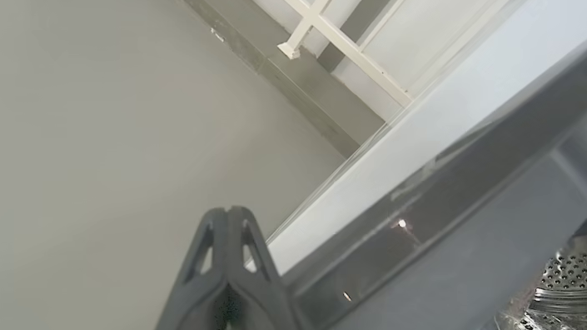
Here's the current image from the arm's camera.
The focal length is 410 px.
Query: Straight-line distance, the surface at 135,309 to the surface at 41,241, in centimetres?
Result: 22.4 centimetres
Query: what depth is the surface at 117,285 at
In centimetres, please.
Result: 75.4 centimetres
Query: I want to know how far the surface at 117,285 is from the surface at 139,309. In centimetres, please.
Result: 6.4 centimetres
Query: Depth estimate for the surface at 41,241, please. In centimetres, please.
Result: 70.6 centimetres
